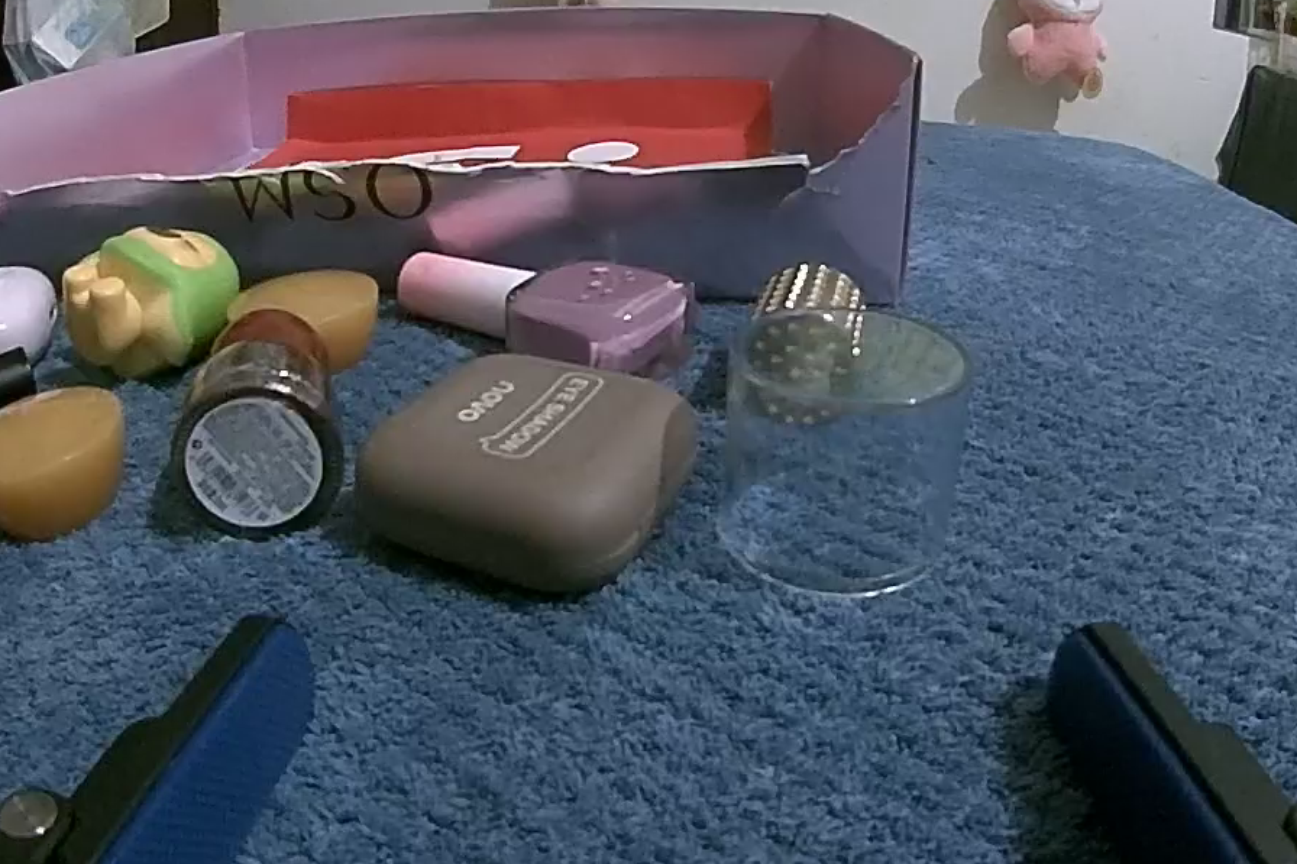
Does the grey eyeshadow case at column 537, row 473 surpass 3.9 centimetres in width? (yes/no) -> yes
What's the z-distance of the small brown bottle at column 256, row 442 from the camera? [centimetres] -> 13.4 centimetres
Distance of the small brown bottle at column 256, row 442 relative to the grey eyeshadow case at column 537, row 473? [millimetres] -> 49 millimetres
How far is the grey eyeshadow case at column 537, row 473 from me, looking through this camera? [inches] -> 5.0 inches
